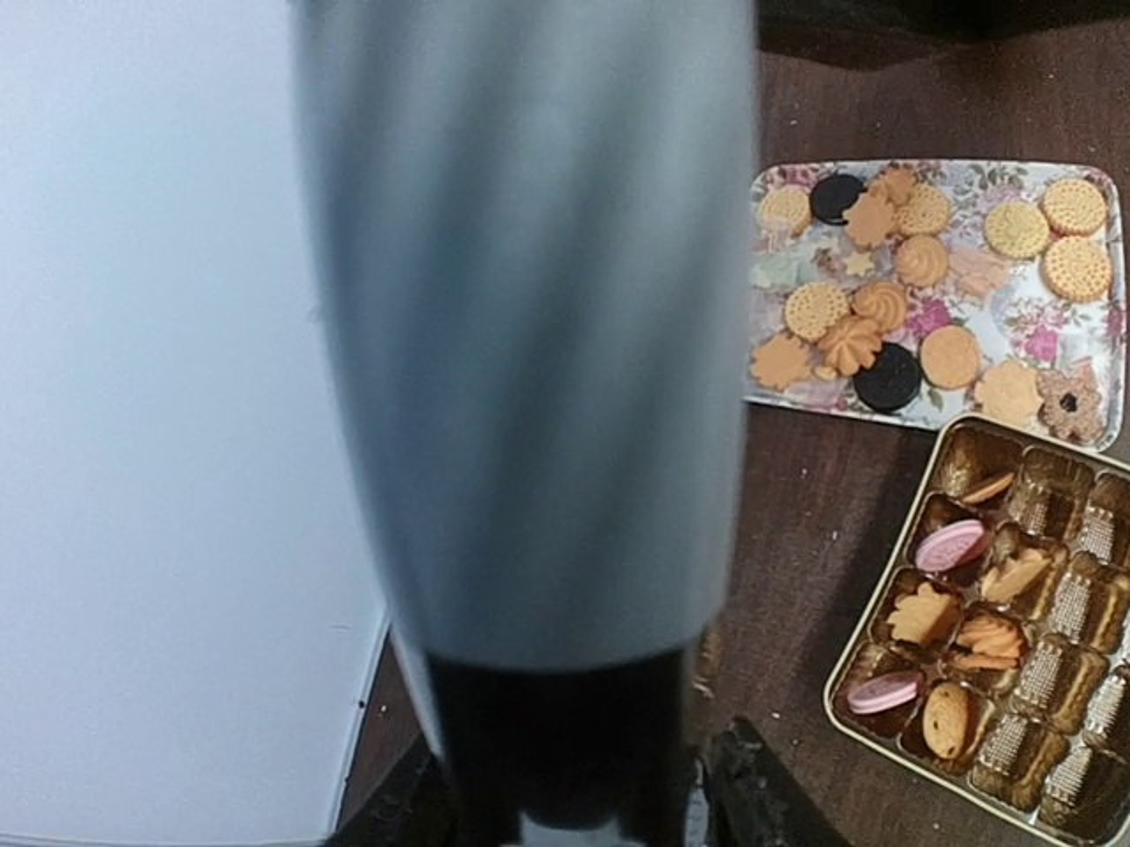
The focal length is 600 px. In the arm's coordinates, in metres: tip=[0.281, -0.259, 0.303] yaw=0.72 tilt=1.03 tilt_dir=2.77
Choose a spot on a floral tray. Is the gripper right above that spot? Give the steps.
Floral tray: at (1021, 322)
Going straight down, the gripper lands at: (871, 701)
Offset right in the picture ≈ 0.136 m
Offset up in the picture ≈ 0.209 m
Picture right, in the arm's axes = (cos(yaw), sin(yaw)) = (cos(0.72), sin(0.72)) = (0.752, 0.659)
Picture up, in the arm's axes = (-sin(yaw), cos(yaw)) = (-0.659, 0.752)
Move = offset right × picture right + offset up × picture up = 0.136 × (0.752, 0.659) + 0.209 × (-0.659, 0.752) = (-0.035, 0.247) m
New position = tip + move = (0.281, -0.259) + (-0.035, 0.247) = (0.246, -0.012) m
Length of the move = √((-0.035)² + 0.247²) = 0.249 m
Lined up (within 0.02 m)? 0.249 ≥ 0.02, so no
